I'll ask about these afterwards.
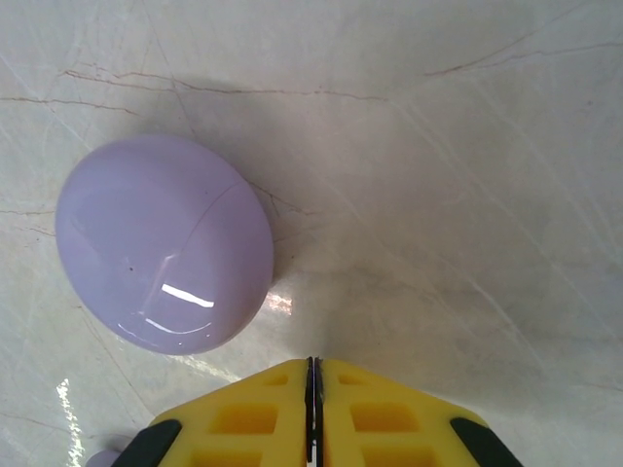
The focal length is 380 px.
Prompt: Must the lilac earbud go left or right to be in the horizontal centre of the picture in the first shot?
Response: Right

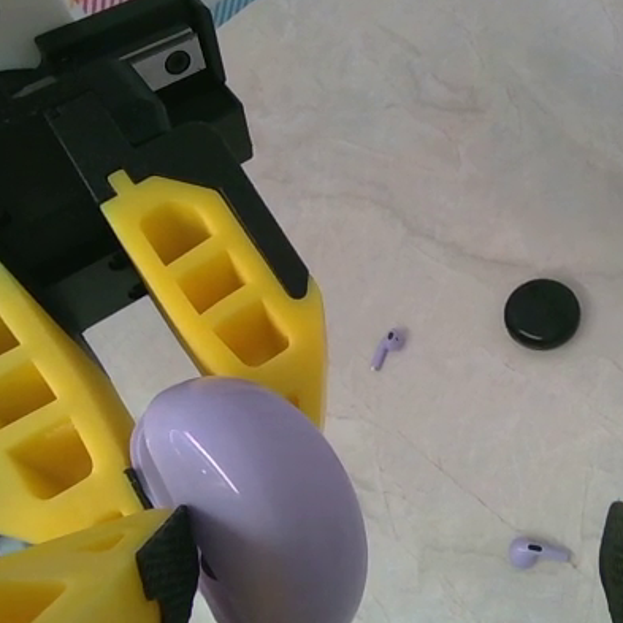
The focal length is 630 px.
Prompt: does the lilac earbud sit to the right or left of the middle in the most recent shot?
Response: Right

